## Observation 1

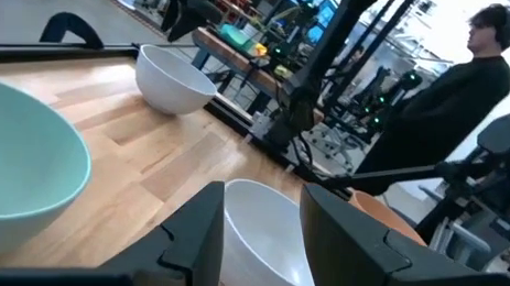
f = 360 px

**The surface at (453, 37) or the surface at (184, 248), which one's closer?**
the surface at (184, 248)

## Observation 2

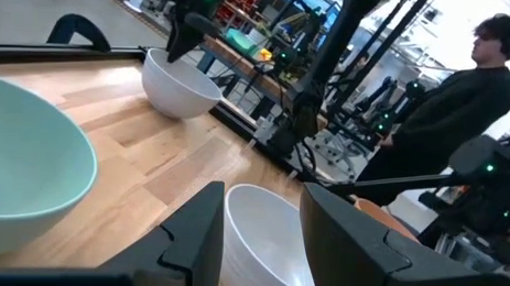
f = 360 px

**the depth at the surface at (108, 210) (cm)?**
approximately 33.7 cm

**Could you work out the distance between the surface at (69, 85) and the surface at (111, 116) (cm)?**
approximately 7.0 cm

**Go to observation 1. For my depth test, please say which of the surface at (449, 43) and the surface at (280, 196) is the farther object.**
the surface at (449, 43)

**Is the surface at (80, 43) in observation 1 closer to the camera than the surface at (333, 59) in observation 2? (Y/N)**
Y

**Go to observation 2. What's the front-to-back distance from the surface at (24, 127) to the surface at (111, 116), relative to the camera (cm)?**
approximately 21.4 cm

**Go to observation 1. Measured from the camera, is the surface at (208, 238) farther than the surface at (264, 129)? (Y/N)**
N

